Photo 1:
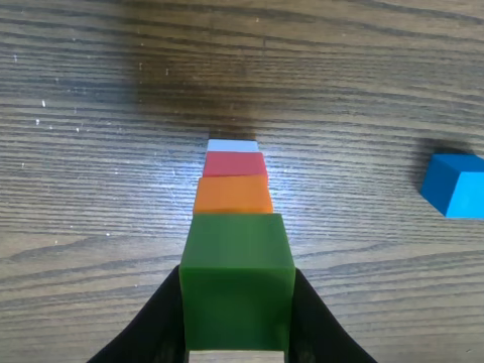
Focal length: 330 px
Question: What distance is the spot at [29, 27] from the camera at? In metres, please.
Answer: The spot at [29, 27] sits 0.152 m from the camera.

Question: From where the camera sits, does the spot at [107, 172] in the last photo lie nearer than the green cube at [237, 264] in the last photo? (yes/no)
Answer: no

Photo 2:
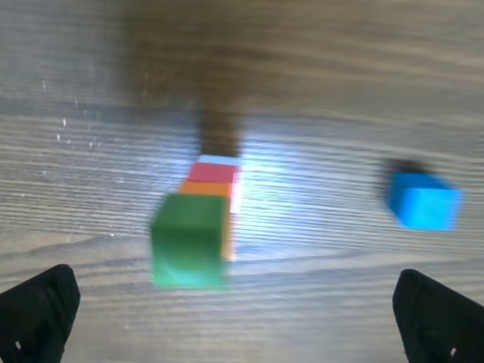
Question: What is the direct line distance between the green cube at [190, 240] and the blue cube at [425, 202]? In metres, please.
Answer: The green cube at [190, 240] and the blue cube at [425, 202] are 0.144 m apart.

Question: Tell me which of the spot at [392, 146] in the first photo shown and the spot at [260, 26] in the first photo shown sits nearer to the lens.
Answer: Of the spot at [260, 26] in the first photo shown and the spot at [392, 146] in the first photo shown, the one nearer the lens is the spot at [260, 26] in the first photo shown.

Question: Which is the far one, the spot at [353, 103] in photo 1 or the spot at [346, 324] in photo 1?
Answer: Of the spot at [353, 103] in photo 1 and the spot at [346, 324] in photo 1, the one sitting further away is the spot at [346, 324] in photo 1.

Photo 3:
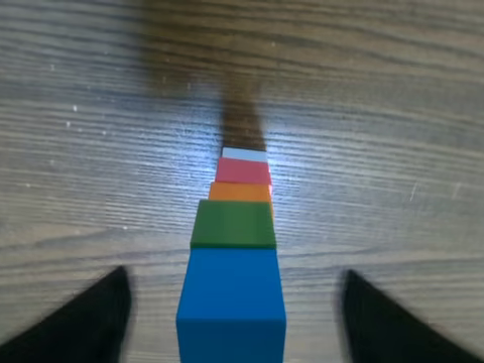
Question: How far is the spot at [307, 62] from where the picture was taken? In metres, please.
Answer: The range from the camera to the spot at [307, 62] is 0.175 m.

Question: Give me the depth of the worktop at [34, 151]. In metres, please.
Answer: The distance from the camera to the worktop at [34, 151] comes out to 0.193 m.

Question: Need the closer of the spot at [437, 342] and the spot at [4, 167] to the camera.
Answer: Of the spot at [4, 167] and the spot at [437, 342], the one nearer the lens is the spot at [437, 342].

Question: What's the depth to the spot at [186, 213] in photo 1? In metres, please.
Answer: The distance between the lens and the spot at [186, 213] in photo 1 is 0.194 m.

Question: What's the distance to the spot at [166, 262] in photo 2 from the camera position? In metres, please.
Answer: The camera sees the spot at [166, 262] in photo 2 at a depth of 0.113 m.

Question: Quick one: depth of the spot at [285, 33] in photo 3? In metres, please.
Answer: The camera sees the spot at [285, 33] in photo 3 at a depth of 0.169 m.

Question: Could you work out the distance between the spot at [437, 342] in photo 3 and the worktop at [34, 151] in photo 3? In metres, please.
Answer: The spot at [437, 342] in photo 3 and the worktop at [34, 151] in photo 3 are 0.213 m apart.

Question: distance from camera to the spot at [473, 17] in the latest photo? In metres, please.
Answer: From where the picture was taken, the spot at [473, 17] in the latest photo is about 0.171 m away.

